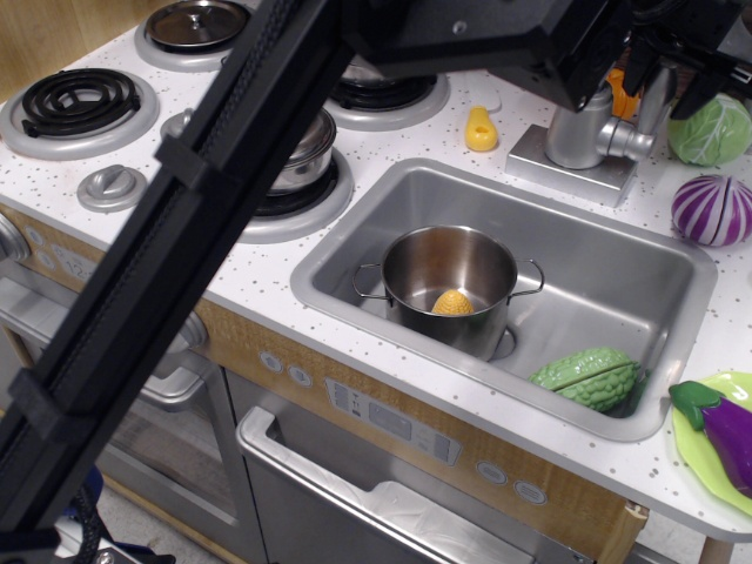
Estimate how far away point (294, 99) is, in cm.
18.2
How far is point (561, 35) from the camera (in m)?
0.180
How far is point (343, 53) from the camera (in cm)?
18.6
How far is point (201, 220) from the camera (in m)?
0.181
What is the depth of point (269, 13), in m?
0.179
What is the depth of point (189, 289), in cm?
19.1
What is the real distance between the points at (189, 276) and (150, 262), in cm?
1.3
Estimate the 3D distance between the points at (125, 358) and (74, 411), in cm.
1.8
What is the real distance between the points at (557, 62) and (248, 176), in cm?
8.6
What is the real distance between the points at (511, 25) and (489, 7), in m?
0.008
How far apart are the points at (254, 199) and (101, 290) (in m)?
0.046
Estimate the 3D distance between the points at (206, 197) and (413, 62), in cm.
6.3
